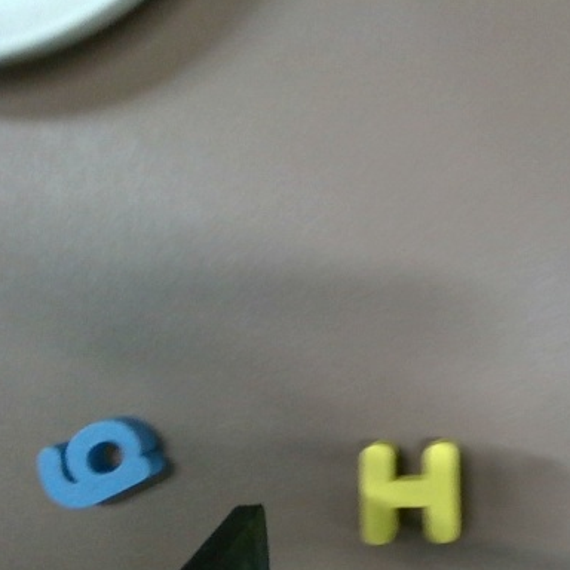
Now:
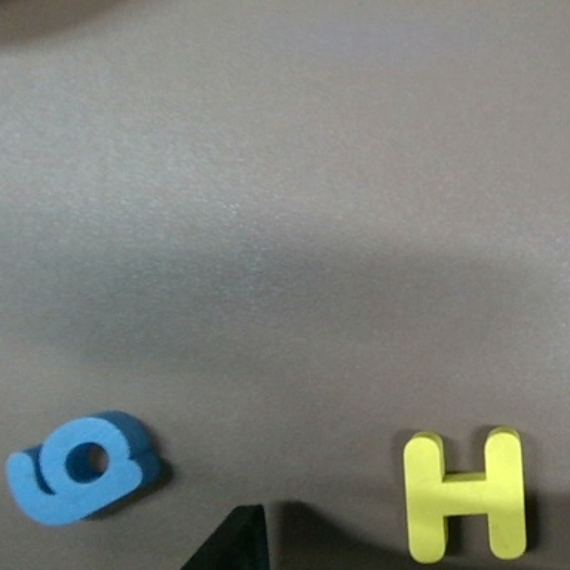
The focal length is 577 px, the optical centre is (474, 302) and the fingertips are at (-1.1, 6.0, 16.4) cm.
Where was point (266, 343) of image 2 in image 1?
[256, 362]
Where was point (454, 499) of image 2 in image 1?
[401, 495]
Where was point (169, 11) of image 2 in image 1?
[190, 94]
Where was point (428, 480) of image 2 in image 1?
[379, 479]
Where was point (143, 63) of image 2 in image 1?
[166, 133]
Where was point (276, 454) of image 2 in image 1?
[260, 455]
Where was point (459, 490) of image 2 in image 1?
[405, 488]
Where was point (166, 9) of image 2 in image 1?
[187, 93]
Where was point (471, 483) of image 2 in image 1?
[415, 482]
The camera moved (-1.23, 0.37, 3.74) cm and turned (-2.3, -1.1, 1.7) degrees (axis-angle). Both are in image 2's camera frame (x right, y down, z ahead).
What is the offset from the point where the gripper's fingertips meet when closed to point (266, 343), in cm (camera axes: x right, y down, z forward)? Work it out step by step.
In image 1: (256, 362)
Lens distortion: small
Without the rotation = (256, 362) rotated by (2.3, 1.1, -1.7) degrees = (271, 345)
Disparity in x = 271 − 266 = 5 px, too small to triangulate
Estimated depth ≈ 15.3 cm
Right of the camera = (x − centre x) × depth / focal length = (266 − 474) × 15.3 / 577 = -5.5 cm
Down from the camera = (y − centre y) × depth / focal length = (343 − 302) × 15.3 / 577 = 1.1 cm
Offset = (right, down, depth) − fingertips = (-5.5, 1.1, 15.3) − (-1.1, 6.0, 16.4) = (-4.4, -4.9, -1.1) cm
Between the fingers? no
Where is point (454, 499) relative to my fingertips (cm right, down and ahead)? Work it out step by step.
In image 1: (401, 495)
Lens distortion: small
Without the rotation = (401, 495) rotated by (2.3, 1.1, -1.7) degrees = (418, 471)
Disparity in x = 418 − 454 = -36 px
Pixels from centre = 418 − 474 = -56 px
Depth = (focal length × move right − pixels from centre × move ahead) / disparity = (577 × (-1.23) − (-56) × 3.74) / (-36) = (-709.71 − (-209.44)) / (-36) = -500.27 / (-36) = 13.9 cm
Right of the camera = (x − centre x) × depth / focal length = (454 − 474) × 13.9 / 577 = -0.5 cm
Down from the camera = (y − centre y) × depth / focal length = (499 − 302) × 13.9 / 577 = 4.7 cm
Offset = (right, down, depth) − fingertips = (-0.5, 4.7, 13.9) − (-1.1, 6.0, 16.4) = (0.6, -1.3, -2.5) cm
Between the fingers? maybe
